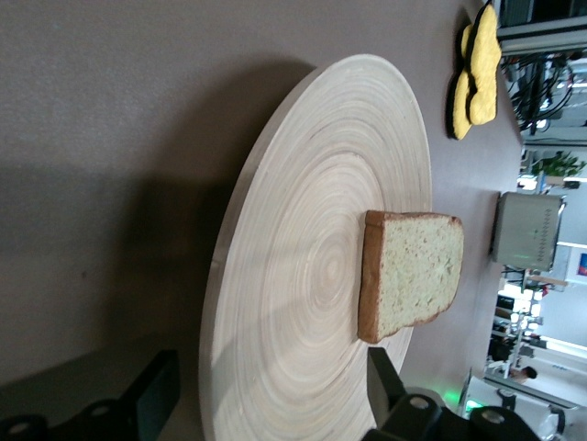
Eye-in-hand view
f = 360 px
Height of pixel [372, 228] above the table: 2.0cm
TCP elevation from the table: 4.7cm
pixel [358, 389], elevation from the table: 2.6cm
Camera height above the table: 14.0cm
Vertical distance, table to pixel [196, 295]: 0.0cm
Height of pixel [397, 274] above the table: 3.8cm
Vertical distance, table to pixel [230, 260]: 4.1cm
